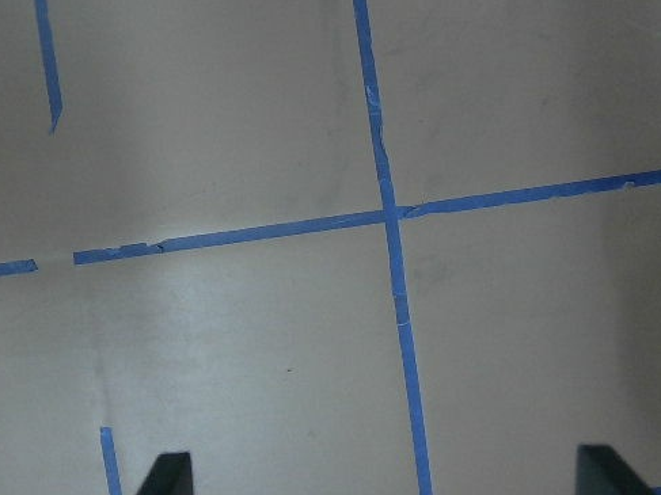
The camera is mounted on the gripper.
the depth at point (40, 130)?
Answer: ~48.7 centimetres
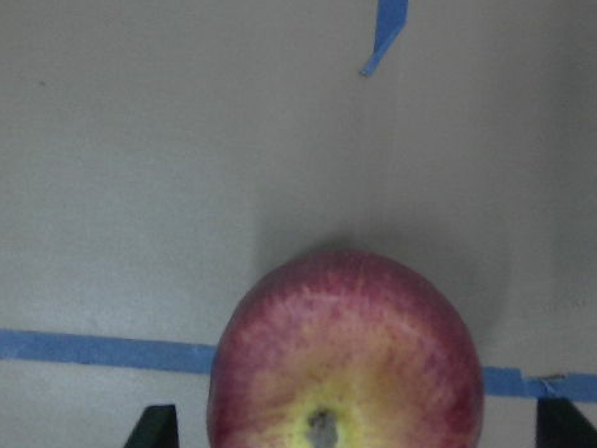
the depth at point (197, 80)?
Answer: ~19.4 centimetres
